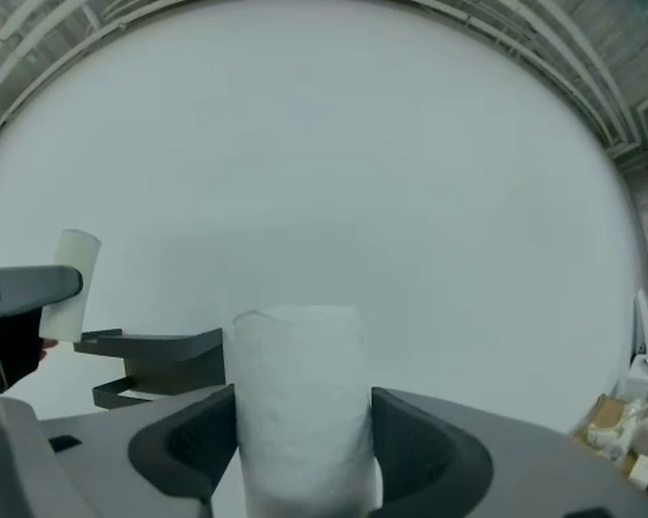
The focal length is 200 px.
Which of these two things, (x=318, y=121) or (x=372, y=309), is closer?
(x=372, y=309)

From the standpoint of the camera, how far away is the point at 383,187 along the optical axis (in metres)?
0.32

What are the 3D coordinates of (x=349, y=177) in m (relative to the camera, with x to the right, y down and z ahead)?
(0.040, -0.128, 0.314)

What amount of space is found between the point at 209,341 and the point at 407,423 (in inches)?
8.55

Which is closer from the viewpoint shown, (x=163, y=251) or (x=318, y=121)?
(x=163, y=251)

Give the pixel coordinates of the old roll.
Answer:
(81,251)

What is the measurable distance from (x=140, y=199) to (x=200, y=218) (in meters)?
0.14

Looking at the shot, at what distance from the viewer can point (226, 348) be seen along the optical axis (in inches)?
9.15

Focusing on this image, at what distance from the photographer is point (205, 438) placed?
4.9 centimetres

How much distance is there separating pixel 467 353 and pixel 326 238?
0.29 m

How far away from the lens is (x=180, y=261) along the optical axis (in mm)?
252

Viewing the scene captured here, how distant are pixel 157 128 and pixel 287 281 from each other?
41.4 cm

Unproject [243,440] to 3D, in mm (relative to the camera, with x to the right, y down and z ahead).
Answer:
(-35, 80, 64)

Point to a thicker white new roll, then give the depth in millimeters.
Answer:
(298, 426), 62 millimeters

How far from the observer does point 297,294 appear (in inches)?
10.30

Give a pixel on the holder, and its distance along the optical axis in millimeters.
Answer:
(157, 356), 136 millimeters

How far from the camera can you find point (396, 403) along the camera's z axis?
0.211 ft

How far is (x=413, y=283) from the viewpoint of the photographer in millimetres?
286

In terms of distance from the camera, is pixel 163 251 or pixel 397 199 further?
pixel 397 199

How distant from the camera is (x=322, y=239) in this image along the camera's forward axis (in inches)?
11.18
